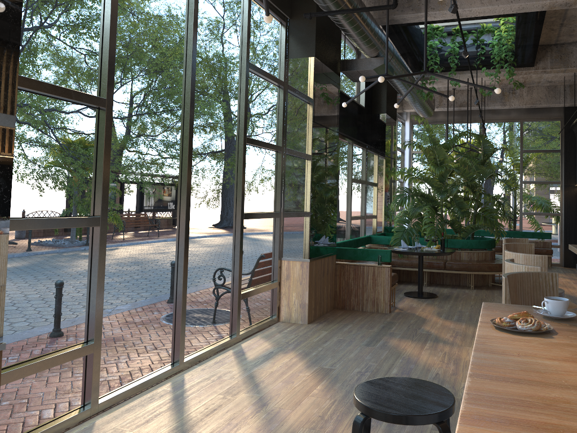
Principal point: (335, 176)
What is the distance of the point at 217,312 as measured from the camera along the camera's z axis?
4.94m

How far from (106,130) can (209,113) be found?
1404 mm

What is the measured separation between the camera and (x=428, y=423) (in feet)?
6.09

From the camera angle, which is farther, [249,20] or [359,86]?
[359,86]

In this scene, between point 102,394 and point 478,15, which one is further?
point 478,15

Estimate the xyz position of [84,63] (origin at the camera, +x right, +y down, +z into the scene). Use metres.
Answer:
(-1.69, -0.75, 3.35)

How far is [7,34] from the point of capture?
7.76ft

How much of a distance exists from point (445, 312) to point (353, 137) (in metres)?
3.45

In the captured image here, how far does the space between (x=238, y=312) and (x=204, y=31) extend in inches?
111

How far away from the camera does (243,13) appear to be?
17.6 ft

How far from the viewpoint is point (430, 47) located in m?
8.99

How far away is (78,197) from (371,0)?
482cm

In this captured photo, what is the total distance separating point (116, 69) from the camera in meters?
3.63

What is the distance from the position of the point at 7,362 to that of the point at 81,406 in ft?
2.36

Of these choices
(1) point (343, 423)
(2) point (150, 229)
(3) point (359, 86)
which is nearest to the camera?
(1) point (343, 423)

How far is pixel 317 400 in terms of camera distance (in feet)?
12.2

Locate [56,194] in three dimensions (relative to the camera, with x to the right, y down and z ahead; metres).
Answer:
(-1.76, 0.11, 3.15)

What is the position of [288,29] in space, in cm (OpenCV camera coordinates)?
(-61, -187, 635)

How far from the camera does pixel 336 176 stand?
277 inches

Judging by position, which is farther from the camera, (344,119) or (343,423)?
(344,119)

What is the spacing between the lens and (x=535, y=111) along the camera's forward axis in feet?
42.7

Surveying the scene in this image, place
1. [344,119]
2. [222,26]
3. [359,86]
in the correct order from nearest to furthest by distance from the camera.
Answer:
[222,26] → [344,119] → [359,86]

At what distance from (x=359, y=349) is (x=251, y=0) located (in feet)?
12.8
